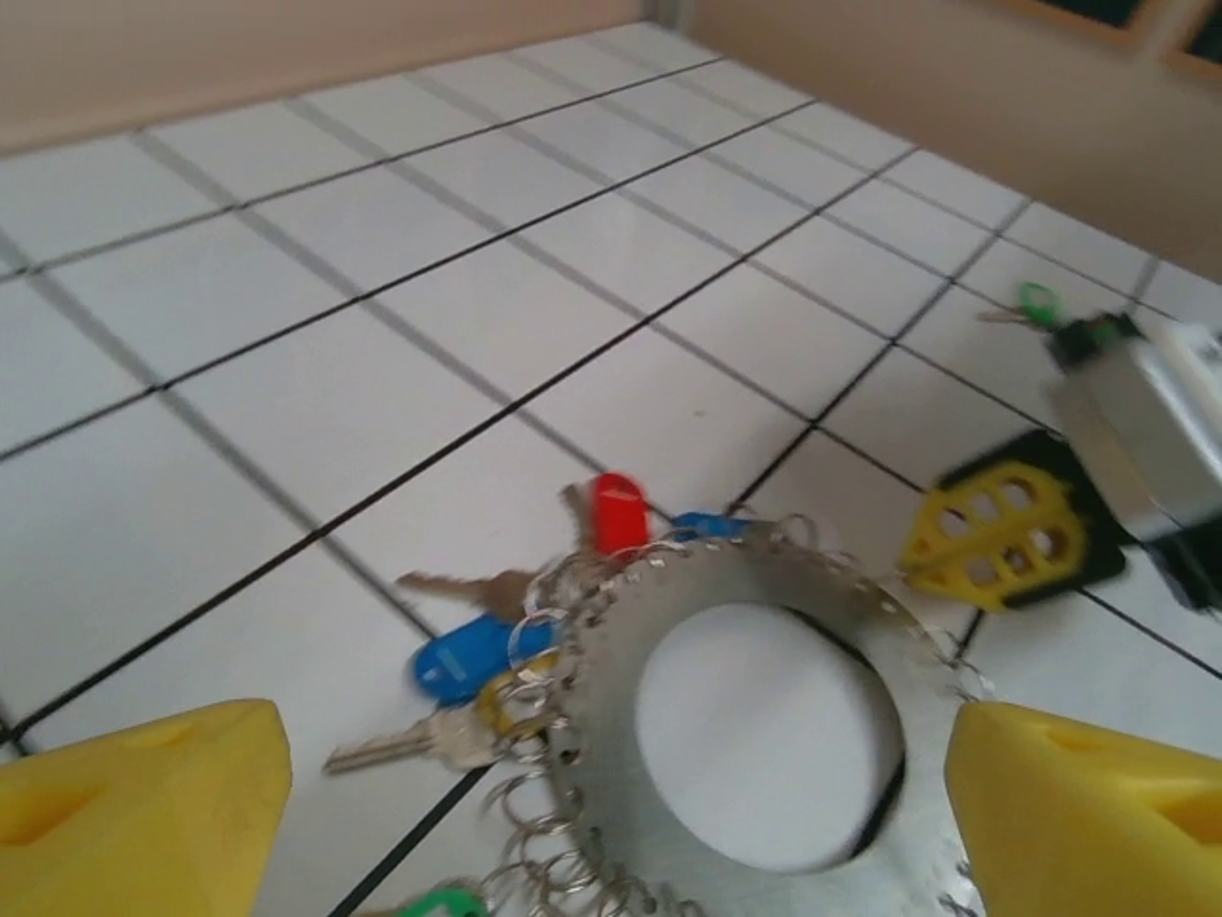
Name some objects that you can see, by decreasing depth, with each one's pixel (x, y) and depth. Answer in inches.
1. metal ring: [779, 532]; 12.0 in
2. blue key tag: [688, 526]; 11.7 in
3. metal key: [577, 501]; 11.7 in
4. red key tag: [619, 511]; 11.4 in
5. metal ring: [531, 597]; 10.3 in
6. metal key: [503, 595]; 10.3 in
7. metal ring: [514, 690]; 9.3 in
8. blue key tag: [453, 667]; 9.3 in
9. metal key: [457, 736]; 8.9 in
10. metal ring: [585, 877]; 8.1 in

